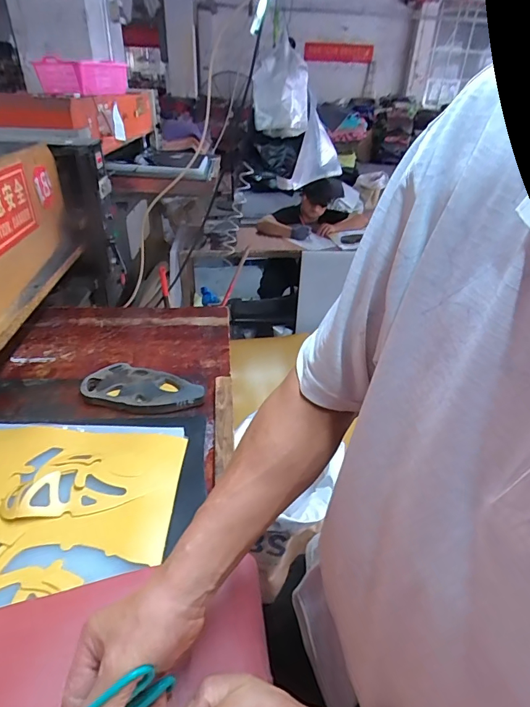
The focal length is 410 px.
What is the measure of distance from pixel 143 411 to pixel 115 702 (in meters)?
0.495

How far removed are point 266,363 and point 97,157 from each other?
42.01 inches

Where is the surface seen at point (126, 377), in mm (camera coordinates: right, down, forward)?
(-276, 48, 829)

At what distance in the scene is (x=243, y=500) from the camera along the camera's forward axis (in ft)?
1.262

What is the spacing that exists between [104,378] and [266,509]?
1.815 ft

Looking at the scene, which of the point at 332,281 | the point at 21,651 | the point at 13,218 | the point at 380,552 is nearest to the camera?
the point at 380,552

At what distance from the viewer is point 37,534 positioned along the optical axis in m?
0.515

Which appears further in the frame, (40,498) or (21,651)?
(40,498)

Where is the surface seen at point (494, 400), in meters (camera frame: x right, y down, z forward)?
(0.127, 0.026, 0.229)

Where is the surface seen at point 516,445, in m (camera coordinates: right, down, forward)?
(0.132, 0.048, 0.218)

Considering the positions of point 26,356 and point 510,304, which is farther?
point 26,356

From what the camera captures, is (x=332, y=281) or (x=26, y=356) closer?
(x=26, y=356)

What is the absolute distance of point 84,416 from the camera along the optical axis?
765mm

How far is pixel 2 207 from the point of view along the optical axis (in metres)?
0.851

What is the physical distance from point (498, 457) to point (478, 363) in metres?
0.052

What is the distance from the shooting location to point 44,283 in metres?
0.982

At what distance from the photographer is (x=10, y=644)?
1.330 ft

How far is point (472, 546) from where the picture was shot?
0.241 m

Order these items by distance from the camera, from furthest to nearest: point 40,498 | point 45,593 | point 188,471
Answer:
point 188,471 → point 40,498 → point 45,593

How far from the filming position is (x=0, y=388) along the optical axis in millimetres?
820

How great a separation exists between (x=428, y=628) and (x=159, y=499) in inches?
15.51

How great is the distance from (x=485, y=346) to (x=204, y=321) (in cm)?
90.9

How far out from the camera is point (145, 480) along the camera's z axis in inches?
23.33
